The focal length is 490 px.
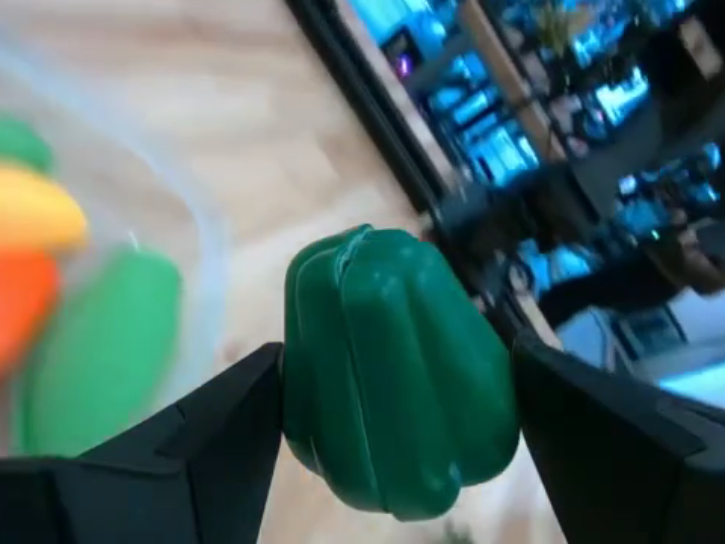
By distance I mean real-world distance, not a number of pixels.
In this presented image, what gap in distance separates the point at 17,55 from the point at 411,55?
2.357 meters

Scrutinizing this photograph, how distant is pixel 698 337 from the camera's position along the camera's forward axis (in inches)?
177.16

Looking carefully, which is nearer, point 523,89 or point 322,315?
point 322,315

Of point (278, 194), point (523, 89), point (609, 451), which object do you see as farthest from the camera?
point (523, 89)

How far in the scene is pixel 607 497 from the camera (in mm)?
71

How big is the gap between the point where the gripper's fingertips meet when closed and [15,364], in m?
0.134

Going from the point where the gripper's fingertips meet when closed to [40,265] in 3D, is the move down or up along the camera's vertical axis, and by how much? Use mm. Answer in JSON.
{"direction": "up", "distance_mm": 23}

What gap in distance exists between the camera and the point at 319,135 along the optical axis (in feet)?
1.500

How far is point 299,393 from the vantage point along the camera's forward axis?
0.295ft

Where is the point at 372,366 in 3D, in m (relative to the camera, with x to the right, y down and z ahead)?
(0.002, 0.016, 0.083)

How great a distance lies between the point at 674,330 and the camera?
15.355 feet

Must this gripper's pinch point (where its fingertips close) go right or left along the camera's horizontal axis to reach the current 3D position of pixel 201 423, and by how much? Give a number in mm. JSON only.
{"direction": "left", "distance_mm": 30}

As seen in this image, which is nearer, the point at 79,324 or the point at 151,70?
the point at 79,324

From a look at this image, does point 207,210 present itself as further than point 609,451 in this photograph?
Yes

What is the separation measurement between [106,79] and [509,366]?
0.970 ft

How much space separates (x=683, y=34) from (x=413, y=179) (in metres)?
0.298

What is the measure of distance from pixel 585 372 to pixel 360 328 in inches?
1.59

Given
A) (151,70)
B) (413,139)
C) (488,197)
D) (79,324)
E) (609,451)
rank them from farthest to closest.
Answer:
(413,139), (488,197), (151,70), (79,324), (609,451)

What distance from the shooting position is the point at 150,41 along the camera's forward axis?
1.099ft

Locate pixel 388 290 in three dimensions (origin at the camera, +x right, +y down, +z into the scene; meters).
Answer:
(0.004, 0.003, 0.081)

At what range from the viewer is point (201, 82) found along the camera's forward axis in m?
0.357

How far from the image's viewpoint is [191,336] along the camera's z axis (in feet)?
0.834

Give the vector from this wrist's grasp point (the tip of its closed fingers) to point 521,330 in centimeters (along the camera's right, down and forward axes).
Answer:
(17.5, 4.7, 45.7)

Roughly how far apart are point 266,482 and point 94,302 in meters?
0.120

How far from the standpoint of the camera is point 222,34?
0.409 m

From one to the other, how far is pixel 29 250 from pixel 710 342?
5.386 metres

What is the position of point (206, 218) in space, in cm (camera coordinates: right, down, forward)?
(-9.6, -3.3, 30.0)
